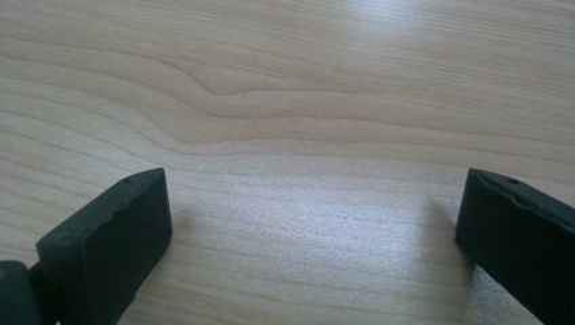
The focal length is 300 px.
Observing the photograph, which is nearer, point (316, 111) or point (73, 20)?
point (316, 111)

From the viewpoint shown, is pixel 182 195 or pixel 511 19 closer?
pixel 182 195

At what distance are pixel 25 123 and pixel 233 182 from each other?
8.9cm

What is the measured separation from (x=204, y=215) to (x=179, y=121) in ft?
0.14

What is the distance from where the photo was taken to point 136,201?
6.8cm

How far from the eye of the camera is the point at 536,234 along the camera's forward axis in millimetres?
63

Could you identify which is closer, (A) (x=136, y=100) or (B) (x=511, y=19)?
(A) (x=136, y=100)

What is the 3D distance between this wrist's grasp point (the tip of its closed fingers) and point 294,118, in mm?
25

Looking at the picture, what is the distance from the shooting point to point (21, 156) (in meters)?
0.11

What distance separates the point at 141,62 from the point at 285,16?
7.1 cm

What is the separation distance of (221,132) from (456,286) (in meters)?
0.10

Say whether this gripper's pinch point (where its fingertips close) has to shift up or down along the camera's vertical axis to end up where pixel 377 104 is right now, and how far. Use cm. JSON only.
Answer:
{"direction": "up", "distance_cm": 3.0}

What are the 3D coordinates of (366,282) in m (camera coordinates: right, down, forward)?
(0.025, 0.037, 0.091)

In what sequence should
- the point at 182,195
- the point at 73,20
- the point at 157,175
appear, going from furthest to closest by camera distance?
the point at 73,20
the point at 182,195
the point at 157,175

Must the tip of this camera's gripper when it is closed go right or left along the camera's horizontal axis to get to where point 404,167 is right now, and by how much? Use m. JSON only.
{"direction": "right", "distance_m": 0.035}

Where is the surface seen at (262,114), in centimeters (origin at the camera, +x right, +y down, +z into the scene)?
(-1.0, -1.9, 11.9)

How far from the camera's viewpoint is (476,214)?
7.8cm

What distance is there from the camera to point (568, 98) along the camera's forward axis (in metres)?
0.12

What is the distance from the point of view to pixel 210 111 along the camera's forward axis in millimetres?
119

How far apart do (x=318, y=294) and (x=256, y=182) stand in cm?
4.2

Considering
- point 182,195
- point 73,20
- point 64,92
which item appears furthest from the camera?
point 73,20

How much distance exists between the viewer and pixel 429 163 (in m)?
0.11

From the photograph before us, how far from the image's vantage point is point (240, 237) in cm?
9.7

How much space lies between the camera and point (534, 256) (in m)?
0.06

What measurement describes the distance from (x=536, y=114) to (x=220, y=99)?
12.9 centimetres

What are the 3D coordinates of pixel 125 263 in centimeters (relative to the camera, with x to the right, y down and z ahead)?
(-3.6, 2.2, 6.5)

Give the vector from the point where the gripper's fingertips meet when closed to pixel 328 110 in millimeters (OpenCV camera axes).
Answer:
(8, -28, 8)
